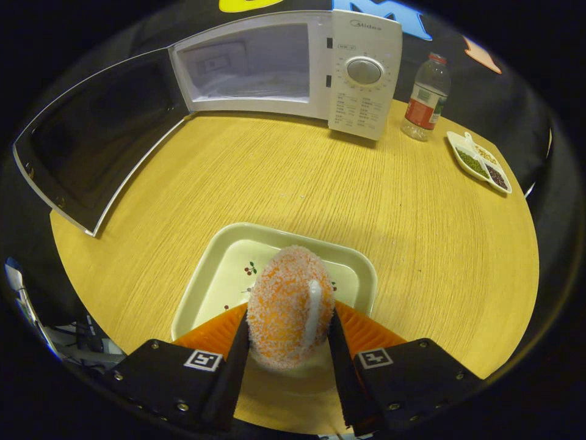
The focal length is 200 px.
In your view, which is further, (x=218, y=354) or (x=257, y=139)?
(x=257, y=139)

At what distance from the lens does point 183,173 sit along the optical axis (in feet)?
0.822

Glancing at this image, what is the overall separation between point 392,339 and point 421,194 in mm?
200

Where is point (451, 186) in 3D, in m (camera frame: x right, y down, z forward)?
(0.231, -0.057, 0.212)

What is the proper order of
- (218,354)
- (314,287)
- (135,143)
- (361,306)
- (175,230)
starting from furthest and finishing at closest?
(135,143) > (175,230) > (361,306) > (314,287) > (218,354)

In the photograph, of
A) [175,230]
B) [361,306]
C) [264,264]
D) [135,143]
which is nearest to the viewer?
[361,306]

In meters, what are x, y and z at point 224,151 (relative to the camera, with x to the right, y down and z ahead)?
(-0.103, -0.120, 0.270)

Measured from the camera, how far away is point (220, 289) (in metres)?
0.159

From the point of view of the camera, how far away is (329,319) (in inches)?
4.26

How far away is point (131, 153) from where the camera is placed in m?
0.228

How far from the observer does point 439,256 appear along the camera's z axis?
16.0 cm

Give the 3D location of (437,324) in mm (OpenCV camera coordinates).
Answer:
(138, 109, 120)

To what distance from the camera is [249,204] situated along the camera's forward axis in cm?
21.2

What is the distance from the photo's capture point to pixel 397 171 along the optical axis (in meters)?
0.231

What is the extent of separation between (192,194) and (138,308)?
0.174m

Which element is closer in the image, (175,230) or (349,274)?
(349,274)

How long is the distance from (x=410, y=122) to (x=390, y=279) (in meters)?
0.307

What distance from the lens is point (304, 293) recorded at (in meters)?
0.103

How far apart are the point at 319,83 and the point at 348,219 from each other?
23.5 cm

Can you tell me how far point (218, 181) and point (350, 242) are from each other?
0.591 ft

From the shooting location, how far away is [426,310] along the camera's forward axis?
13.1 centimetres

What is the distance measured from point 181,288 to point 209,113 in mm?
414

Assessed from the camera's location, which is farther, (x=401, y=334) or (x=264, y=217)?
(x=264, y=217)
